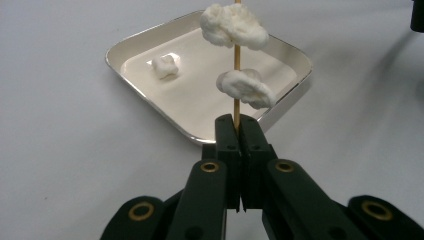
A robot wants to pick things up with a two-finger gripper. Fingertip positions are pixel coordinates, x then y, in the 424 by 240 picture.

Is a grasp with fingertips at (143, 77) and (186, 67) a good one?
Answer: Yes

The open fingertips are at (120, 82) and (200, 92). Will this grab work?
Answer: No

